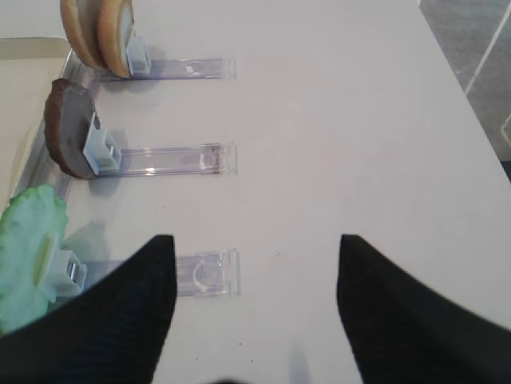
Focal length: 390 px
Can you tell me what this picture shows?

A gripper's two dark fingers reach over a pale table where toy food pieces, including bread-like slices, a brown patty and a green lettuce-like piece, stand upright on the left beside clear strips with small white blocks.

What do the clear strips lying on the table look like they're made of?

Transparent plastic

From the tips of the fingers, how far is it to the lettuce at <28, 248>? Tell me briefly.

About 215 mm.

